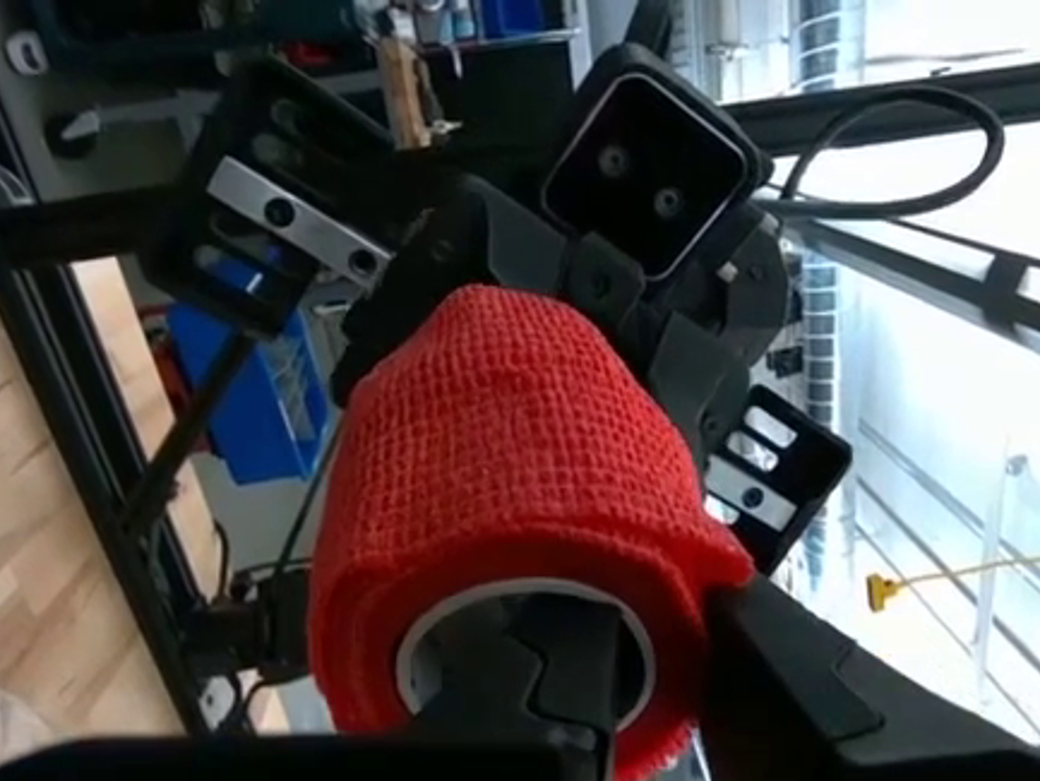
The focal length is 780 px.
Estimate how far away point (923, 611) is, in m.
4.013
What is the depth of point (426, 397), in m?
0.104
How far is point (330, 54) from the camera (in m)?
2.192
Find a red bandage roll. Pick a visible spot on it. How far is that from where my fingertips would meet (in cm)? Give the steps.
Where the fingertips would meet: at (656, 569), depth ≈ 10.9 cm
Red bandage roll: at (515, 491), depth ≈ 8.6 cm
Forward = object depth - fingertip depth = 8.6 - 10.9 = -2.3 cm
Right of the fingertips ≈ -1.8 cm
Down from the fingertips ≈ -1.3 cm
Straight-line distance = √(forward² + right² + down²) = √((-2.3)² + (-1.8)² + (-1.3)²) = 3.2 cm
